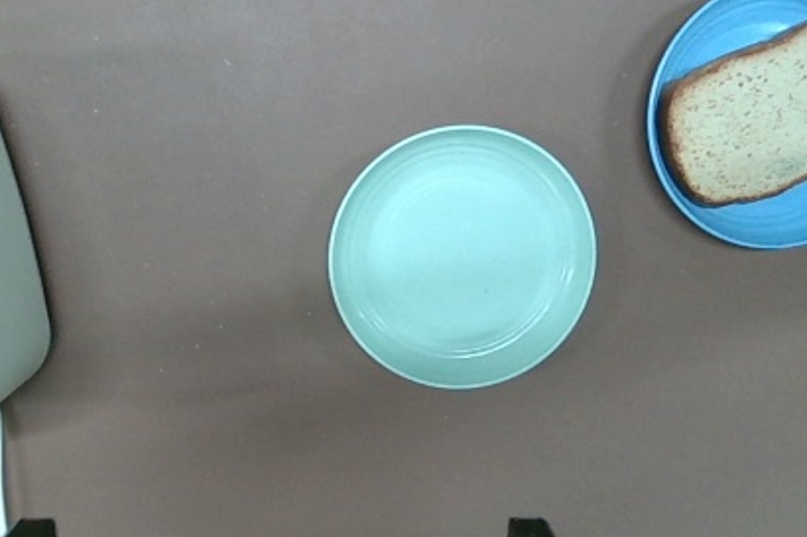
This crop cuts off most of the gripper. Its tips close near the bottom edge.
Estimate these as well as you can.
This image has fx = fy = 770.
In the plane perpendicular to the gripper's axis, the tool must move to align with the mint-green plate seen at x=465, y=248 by 11.1 cm right and 2.3 cm up.
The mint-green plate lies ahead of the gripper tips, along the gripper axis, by 42.5 cm.
